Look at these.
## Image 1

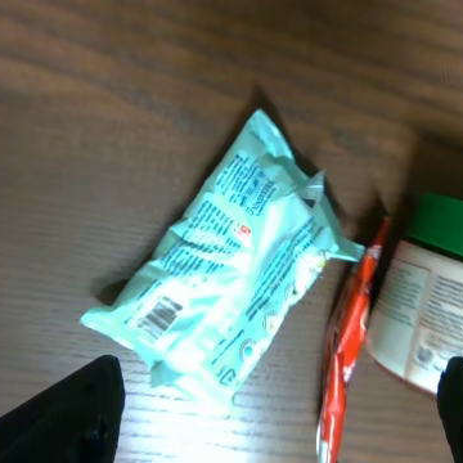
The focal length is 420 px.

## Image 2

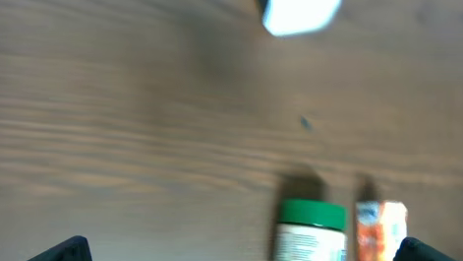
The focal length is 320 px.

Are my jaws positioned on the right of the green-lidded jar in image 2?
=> No
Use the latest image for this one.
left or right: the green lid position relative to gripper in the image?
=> Right
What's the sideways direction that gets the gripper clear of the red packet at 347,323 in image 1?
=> Left
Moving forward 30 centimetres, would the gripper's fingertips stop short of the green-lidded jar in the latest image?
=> No
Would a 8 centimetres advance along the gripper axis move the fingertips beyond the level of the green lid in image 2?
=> No
